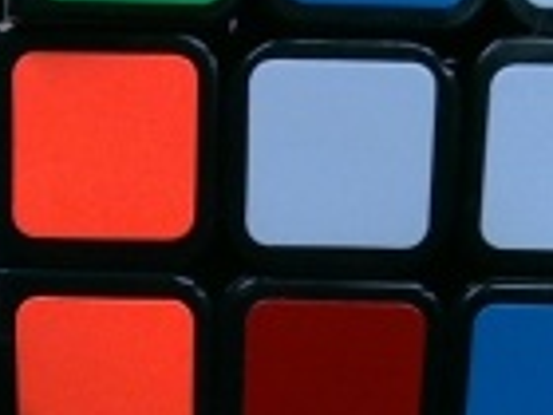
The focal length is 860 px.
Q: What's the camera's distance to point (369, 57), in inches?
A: 2.9 inches.
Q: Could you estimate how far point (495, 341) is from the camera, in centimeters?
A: 7.7 centimeters.
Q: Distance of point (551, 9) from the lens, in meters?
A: 0.074 meters.
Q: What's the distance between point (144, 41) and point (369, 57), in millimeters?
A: 19 millimeters.
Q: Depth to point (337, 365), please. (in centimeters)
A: 7.6 centimeters.
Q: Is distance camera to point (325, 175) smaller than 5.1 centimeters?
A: No.
